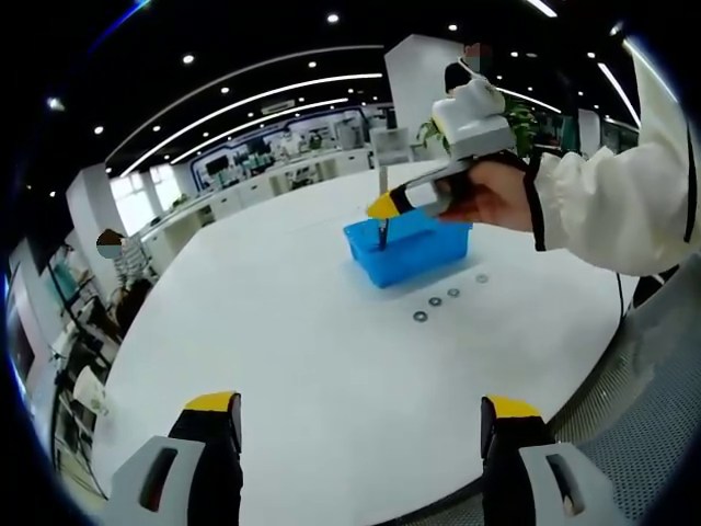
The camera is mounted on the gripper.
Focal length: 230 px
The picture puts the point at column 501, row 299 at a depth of 248 mm.
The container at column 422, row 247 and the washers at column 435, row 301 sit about 74 mm from each other.
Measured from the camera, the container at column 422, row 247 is 290 mm away.
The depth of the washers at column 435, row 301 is 268 mm.
